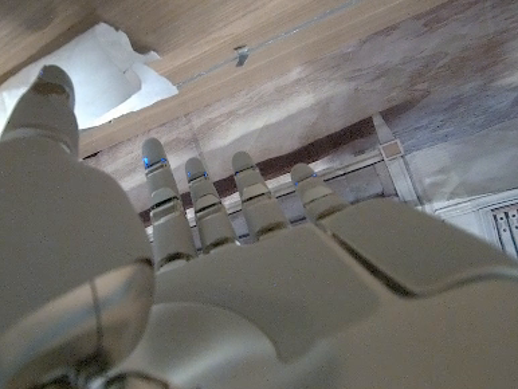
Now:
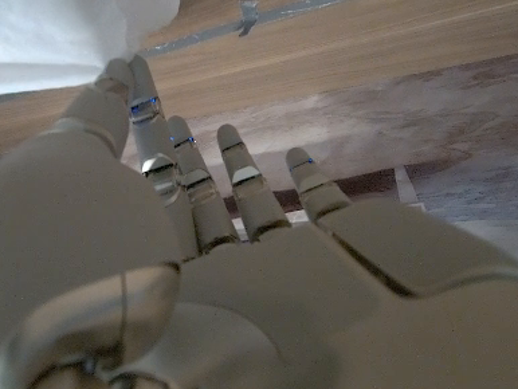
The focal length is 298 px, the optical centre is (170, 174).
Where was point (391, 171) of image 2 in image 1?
[369, 118]
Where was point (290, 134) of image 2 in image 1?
[282, 106]
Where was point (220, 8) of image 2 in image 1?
[222, 56]
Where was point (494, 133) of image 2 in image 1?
[446, 69]
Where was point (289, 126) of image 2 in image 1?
[280, 99]
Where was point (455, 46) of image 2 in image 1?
[403, 11]
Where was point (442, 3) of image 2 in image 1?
[382, 1]
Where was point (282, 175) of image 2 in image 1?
[282, 141]
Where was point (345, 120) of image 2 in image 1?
[326, 83]
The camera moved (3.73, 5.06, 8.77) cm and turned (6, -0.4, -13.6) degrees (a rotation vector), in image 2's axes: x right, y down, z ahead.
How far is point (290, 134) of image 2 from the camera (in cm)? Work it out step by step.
Same point in image 1: (282, 106)
Lens distortion: small, but non-square pixels can throw off triangulation
Estimated depth ≈ 47.0 cm
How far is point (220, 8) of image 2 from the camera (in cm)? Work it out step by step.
Same point in image 1: (222, 56)
Lens distortion: small, but non-square pixels can throw off triangulation
Estimated depth ≈ 22.1 cm
